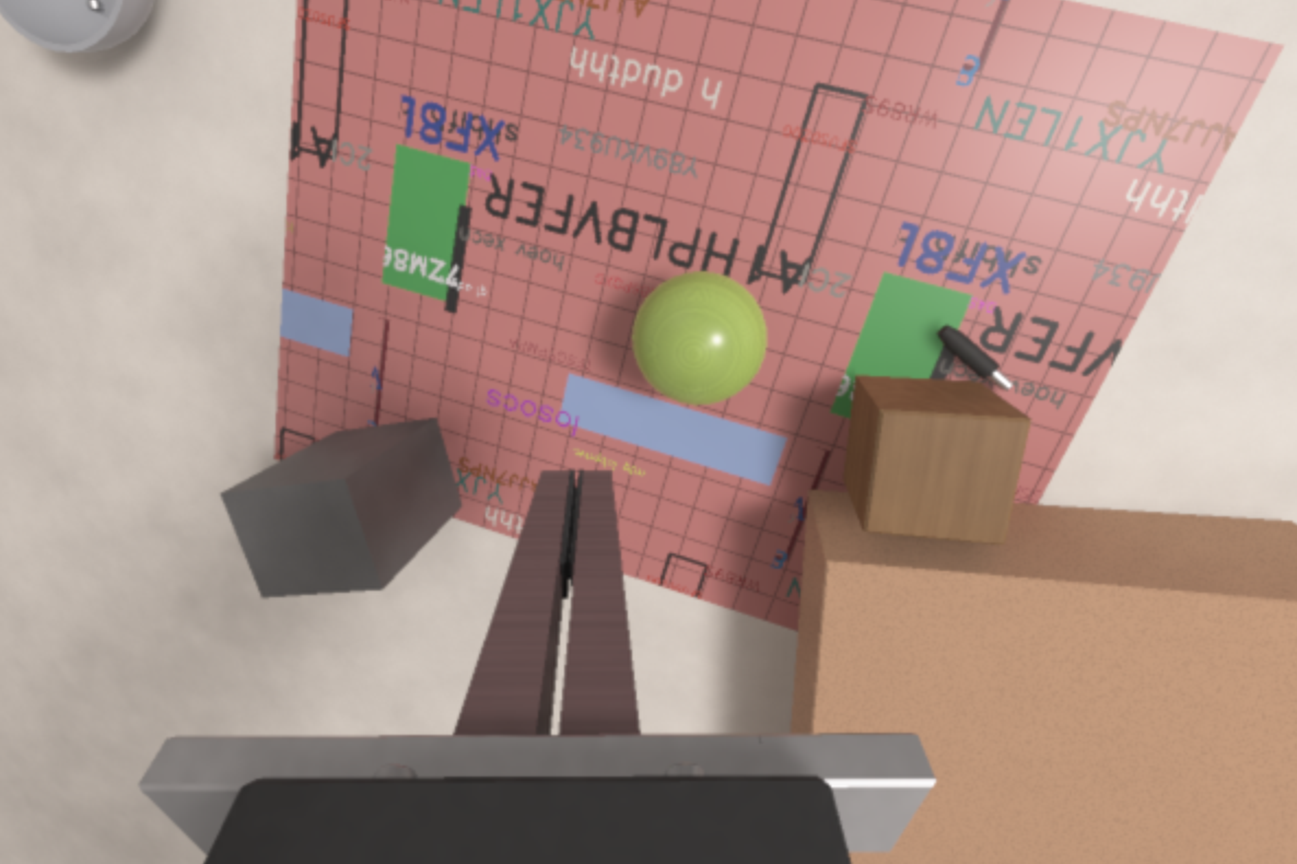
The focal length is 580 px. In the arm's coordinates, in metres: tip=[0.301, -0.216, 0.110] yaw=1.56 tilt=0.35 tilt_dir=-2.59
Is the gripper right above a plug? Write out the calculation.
Plug: pixel (974, 357)
Going straight down, the gripper lands at: (653, 360)
Offset right in the image ≈ 0.132 m
Offset up in the image ≈ -0.003 m
Image right, in the arm's axes = (cos(yaw), sin(yaw)) = (cos(1.56), sin(1.56)) = (0.011, 1.000)
Image up, in the arm's axes = (-sin(yaw), cos(yaw)) = (-1.000, 0.011)
Move = offset right × image right + offset up × image up = 0.132 × (0.011, 1.000) + (-0.003) × (-1.000, 0.011) = (0.004, 0.132) m
New position = tip + move = (0.301, -0.216) + (0.004, 0.132) = (0.305, -0.084) m
Length of the move = √(0.004² + 0.132²) = 0.132 m
Lined up (within 0.02 m)? 0.132 ≥ 0.02, so no
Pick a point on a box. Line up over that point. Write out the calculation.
Box: pixel (1083, 705)
Going straight down, the gripper lands at: (653, 360)
Offset right in the image ≈ 0.172 m
Offset up in the image ≈ -0.126 m
Image right, in the arm's axes = (cos(yaw), sin(yaw)) = (cos(1.56), sin(1.56)) = (0.011, 1.000)
Image up, in the arm's axes = (-sin(yaw), cos(yaw)) = (-1.000, 0.011)
Move = offset right × image right + offset up × image up = 0.172 × (0.011, 1.000) + (-0.126) × (-1.000, 0.011) = (0.128, 0.171) m
New position = tip + move = (0.301, -0.216) + (0.128, 0.171) = (0.429, -0.045) m
Length of the move = √(0.128² + 0.171²) = 0.214 m
Lined up before moving (within 0.02 m)? 0.214 ≥ 0.02, so no
